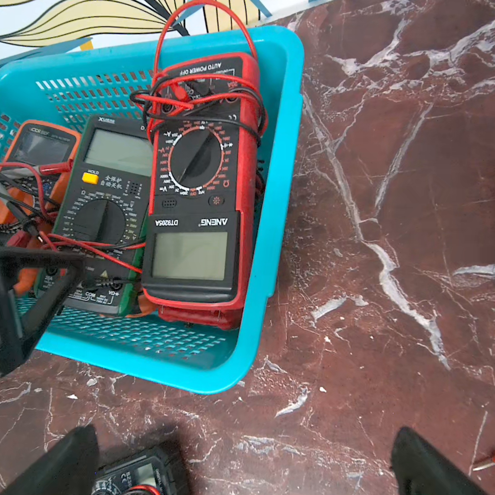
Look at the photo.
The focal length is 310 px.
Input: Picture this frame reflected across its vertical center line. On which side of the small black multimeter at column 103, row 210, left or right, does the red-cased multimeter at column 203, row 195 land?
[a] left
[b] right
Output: a
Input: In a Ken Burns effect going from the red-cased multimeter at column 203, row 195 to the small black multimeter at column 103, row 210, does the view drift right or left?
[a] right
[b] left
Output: b
